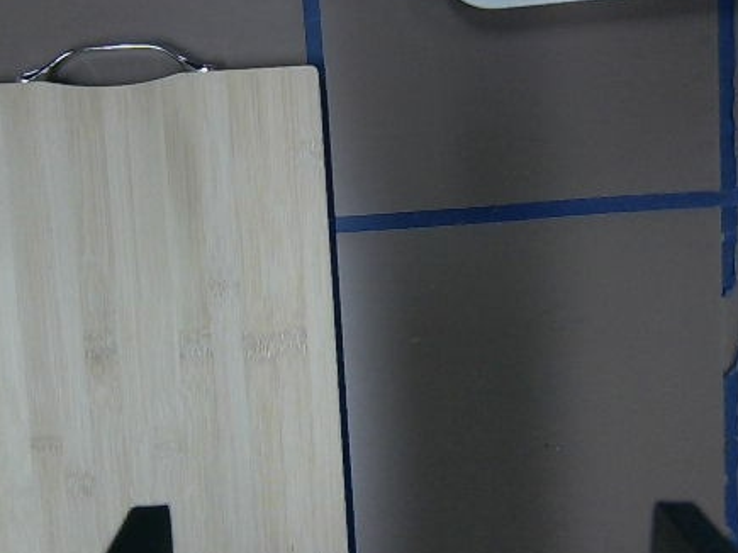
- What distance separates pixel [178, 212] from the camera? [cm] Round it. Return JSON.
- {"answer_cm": 46}
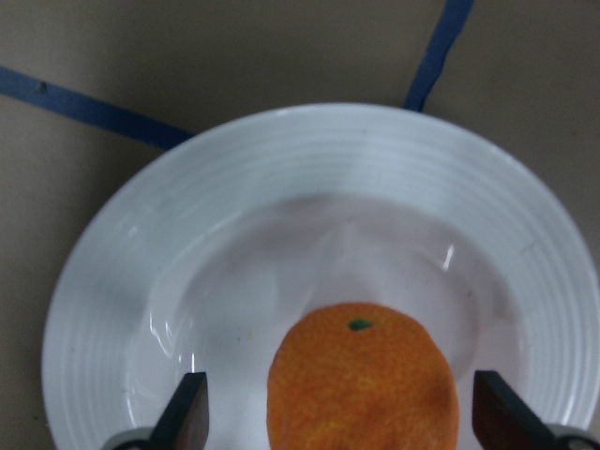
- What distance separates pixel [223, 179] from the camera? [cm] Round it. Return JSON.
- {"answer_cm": 16}
